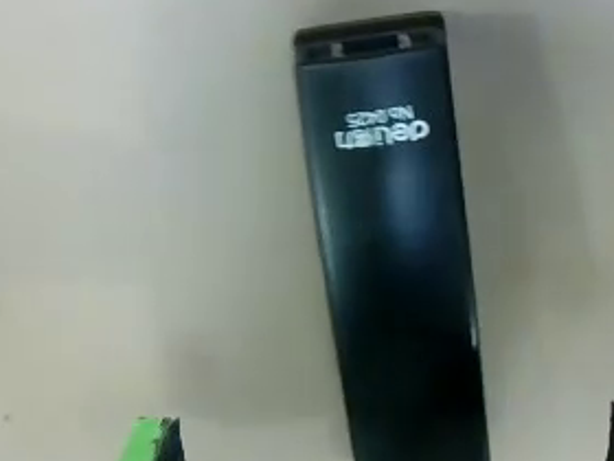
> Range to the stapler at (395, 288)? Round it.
15 cm.
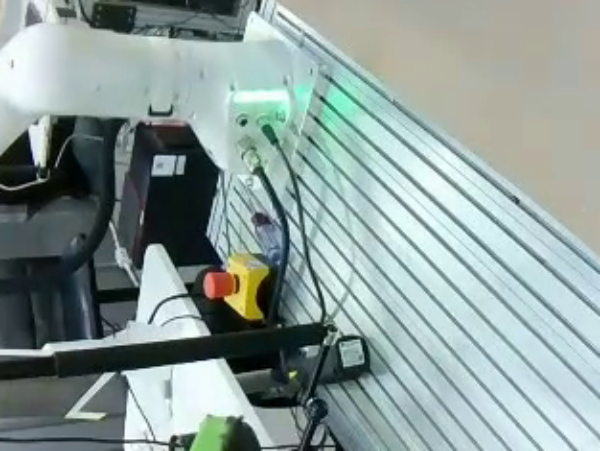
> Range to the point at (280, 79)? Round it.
93 cm.
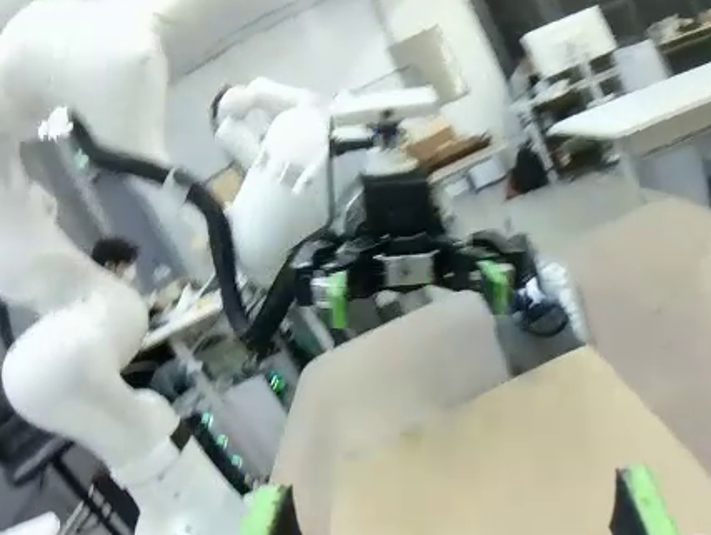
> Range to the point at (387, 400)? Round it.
64 cm.
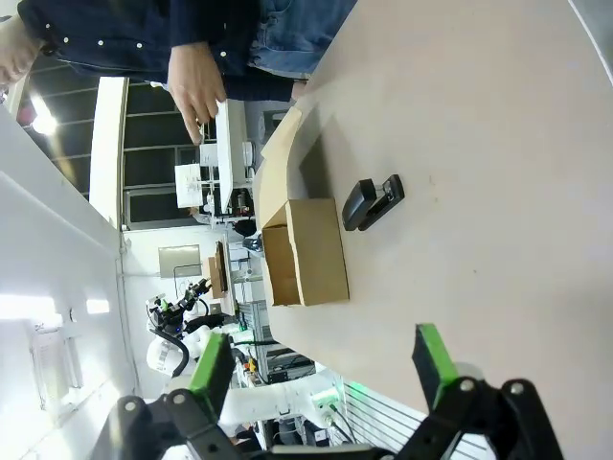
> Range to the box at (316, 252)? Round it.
58 cm.
